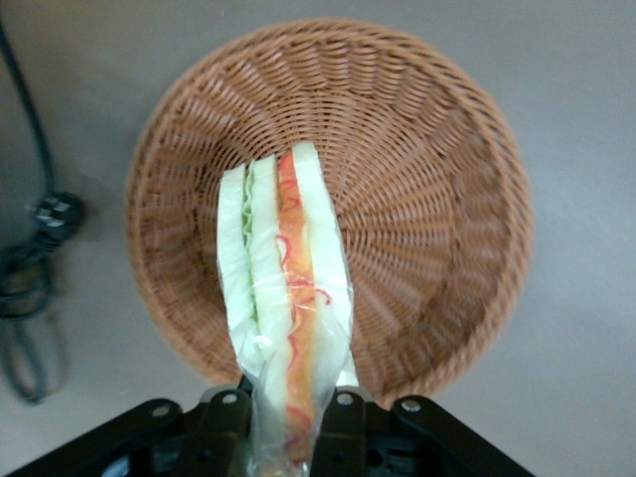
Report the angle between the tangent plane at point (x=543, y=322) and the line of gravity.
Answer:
Roughly 90°
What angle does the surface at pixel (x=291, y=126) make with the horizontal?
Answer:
Roughly 6°
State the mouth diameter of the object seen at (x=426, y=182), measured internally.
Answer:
Roughly 0.264 meters
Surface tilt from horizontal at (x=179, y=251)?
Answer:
Roughly 53°
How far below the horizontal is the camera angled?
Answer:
Roughly 77°
